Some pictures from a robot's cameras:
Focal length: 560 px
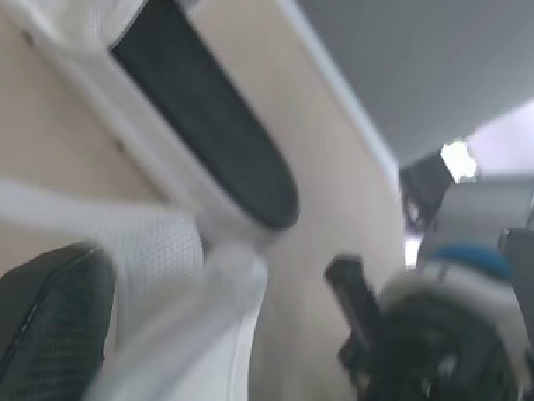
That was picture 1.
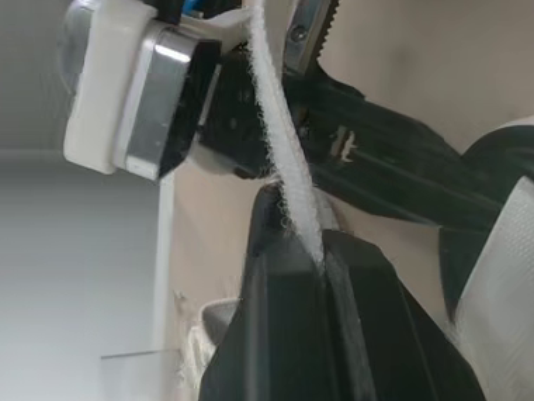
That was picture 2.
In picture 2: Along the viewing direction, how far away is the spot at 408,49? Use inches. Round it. 9 inches.
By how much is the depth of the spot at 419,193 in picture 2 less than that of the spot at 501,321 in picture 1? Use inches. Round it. 1 inch.
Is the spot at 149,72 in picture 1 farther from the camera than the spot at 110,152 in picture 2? Yep.
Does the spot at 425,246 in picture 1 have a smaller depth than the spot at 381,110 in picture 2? Nope.
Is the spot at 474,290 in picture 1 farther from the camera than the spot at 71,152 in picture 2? Yep.
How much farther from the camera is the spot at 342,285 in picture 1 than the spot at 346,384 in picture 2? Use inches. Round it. 6 inches.
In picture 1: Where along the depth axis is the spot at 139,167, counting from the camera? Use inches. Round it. 8 inches.
